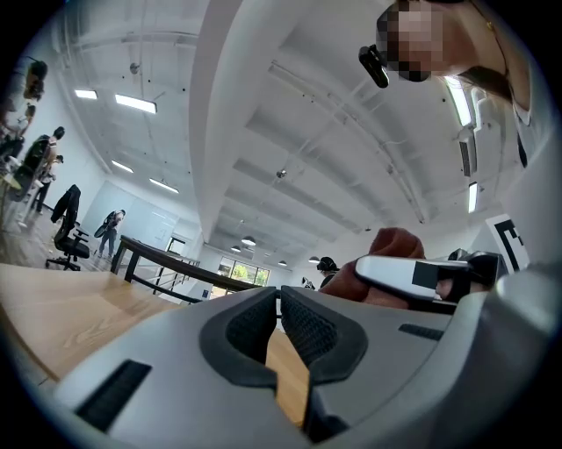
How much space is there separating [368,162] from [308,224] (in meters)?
3.251

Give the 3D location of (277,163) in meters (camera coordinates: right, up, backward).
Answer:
(-0.078, 1.526, -3.253)

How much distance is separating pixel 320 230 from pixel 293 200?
6.563 ft

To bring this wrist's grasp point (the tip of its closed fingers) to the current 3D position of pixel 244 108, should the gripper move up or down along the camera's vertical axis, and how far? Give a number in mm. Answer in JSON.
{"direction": "up", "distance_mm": 1821}

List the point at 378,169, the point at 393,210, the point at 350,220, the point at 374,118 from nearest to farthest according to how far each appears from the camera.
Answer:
the point at 374,118, the point at 378,169, the point at 393,210, the point at 350,220

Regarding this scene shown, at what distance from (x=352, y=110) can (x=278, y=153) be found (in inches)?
70.78

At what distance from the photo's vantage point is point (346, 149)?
235.4 cm

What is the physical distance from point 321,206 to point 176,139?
15.973ft

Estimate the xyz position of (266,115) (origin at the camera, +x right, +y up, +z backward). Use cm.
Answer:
(-26.2, 208.1, -215.5)

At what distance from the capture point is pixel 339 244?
18.548ft

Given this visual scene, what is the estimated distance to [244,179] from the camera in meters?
3.987

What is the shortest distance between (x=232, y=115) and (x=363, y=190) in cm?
341.5

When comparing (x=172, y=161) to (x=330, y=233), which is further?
(x=330, y=233)

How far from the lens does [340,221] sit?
14.910 feet

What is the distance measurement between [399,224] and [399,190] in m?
1.939

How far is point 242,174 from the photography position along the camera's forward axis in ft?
12.484

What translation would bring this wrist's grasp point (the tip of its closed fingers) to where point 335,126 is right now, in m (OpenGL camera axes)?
(0.988, 1.802, -1.900)

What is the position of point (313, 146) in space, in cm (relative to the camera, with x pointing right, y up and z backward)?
(69.0, 161.3, -252.4)

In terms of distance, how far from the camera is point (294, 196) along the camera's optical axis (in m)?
4.078

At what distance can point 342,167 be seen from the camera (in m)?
2.786

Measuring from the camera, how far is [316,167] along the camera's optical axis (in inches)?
115.40

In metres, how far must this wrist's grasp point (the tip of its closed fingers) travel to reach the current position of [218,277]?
0.979

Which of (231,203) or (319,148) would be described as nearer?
(319,148)

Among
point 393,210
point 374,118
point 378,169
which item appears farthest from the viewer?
point 393,210

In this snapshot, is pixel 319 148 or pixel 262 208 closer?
pixel 319 148

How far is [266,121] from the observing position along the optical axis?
2.272 m

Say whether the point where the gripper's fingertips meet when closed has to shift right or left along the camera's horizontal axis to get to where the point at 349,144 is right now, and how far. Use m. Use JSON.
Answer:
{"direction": "right", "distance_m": 1.363}
